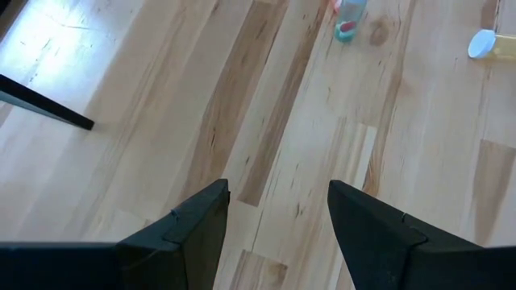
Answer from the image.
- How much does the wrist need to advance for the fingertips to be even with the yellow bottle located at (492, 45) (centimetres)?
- 17.4 cm forward.
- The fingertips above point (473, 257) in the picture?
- Yep.
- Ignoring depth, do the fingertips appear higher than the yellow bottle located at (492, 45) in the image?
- Nope.
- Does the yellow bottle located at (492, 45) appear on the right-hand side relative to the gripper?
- Yep.
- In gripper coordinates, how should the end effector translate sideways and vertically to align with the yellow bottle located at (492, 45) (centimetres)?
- 21.5 cm right and 6.3 cm up.
